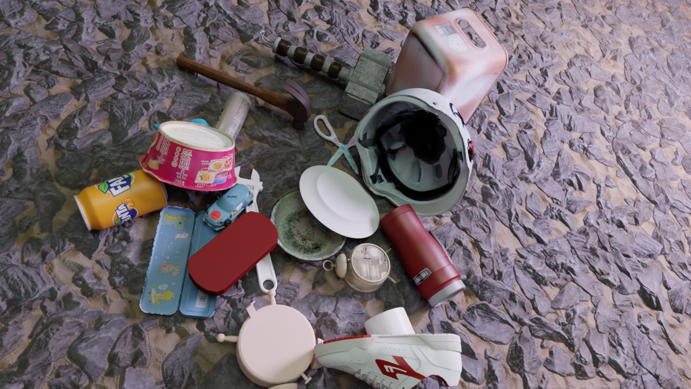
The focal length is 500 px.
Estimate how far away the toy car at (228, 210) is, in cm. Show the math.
Opposite edges: (208, 226), (247, 187)
Real size ≈ 10.5 cm
Size in pixels = √((247 − 208)² + (226 − 187)²) = 55 px
Distance from the camera = focal length × real size / size in pixels = 500 × 10.5 / 55 = 95.5 cm
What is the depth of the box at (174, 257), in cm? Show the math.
Opposite edges: (169, 205), (169, 315)
Real size ≈ 19.8 cm
Size in pixels = 315 − 205 = 110 px
Distance from the camera = focal length × real size / size in pixels = 500 × 19.8 / 110 = 90.0 cm
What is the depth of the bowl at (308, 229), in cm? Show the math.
Opposite edges: (278, 198), (335, 255)
Real size ≈ 15.8 cm
Size in pixels = √((335 − 278)² + (255 − 198)²) = 81 px
Distance from the camera = focal length × real size / size in pixels = 500 × 15.8 / 81 = 97.5 cm
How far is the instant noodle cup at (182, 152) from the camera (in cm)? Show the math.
Opposite edges: (139, 161), (234, 160)
Real size ≈ 17.7 cm
Size in pixels = √((234 − 139)² + (161 − 160)²) = 95 px
Distance from the camera = focal length × real size / size in pixels = 500 × 17.7 / 95 = 93.2 cm
